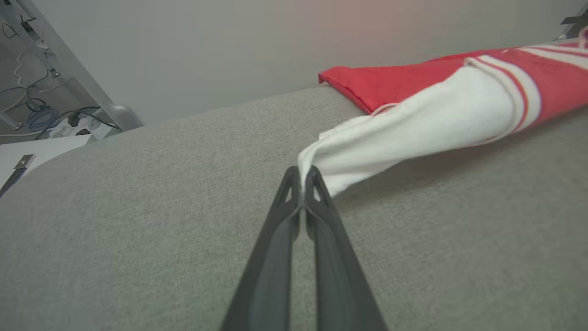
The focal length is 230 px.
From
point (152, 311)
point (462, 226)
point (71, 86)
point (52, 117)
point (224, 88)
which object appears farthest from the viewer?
point (71, 86)

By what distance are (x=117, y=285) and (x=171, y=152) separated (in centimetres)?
11.8

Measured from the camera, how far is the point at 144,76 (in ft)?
1.386

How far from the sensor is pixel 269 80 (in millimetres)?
490

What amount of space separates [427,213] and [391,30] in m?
0.441

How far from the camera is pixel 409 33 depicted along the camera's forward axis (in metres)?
0.477

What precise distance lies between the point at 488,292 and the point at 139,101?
58.5cm

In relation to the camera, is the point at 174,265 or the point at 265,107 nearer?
the point at 174,265

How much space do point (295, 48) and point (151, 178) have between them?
1.205 ft

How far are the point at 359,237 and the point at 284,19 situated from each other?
396 millimetres

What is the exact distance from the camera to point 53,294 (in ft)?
0.473

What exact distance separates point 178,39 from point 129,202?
323 mm

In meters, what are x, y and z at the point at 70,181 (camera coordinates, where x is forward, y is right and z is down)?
(0.211, -0.219, 0.023)

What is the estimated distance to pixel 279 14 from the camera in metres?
0.392

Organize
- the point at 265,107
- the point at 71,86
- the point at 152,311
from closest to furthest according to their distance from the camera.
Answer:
the point at 152,311 < the point at 265,107 < the point at 71,86

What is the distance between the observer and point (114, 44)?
369 millimetres

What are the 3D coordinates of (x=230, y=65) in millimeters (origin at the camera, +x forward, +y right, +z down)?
(445, -126, -185)

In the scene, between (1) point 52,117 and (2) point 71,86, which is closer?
(1) point 52,117

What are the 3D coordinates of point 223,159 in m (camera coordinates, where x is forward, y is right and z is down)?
(0.207, -0.065, 0.001)

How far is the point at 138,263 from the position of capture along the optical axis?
153mm

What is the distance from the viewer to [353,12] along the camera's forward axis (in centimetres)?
41.7

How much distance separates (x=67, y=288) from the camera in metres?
0.146

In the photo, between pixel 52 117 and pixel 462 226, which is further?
pixel 52 117
